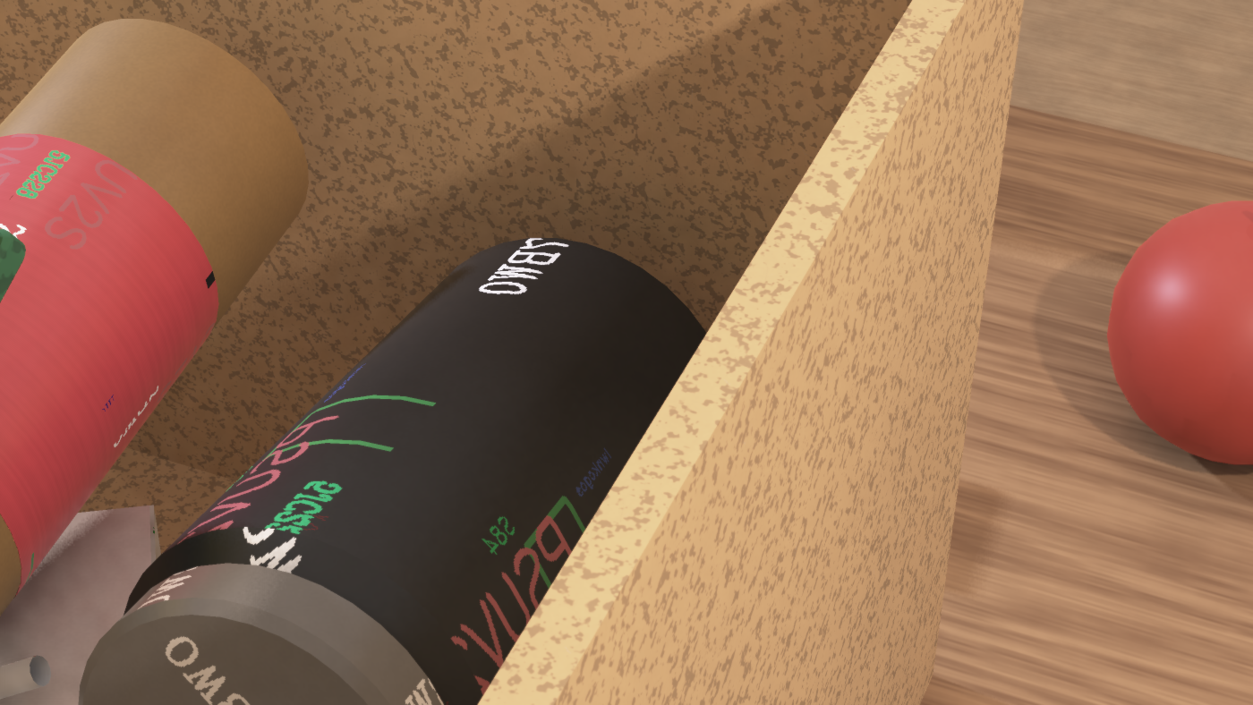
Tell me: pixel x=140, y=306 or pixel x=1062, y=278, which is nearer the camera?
Pixel x=140, y=306.
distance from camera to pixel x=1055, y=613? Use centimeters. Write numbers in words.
Sixty-two centimetres.
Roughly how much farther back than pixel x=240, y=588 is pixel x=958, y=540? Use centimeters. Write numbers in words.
Twenty-four centimetres.
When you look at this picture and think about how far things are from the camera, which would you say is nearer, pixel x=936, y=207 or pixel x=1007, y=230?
Pixel x=936, y=207.
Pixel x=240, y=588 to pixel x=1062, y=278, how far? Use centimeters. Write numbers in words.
Thirty-eight centimetres.
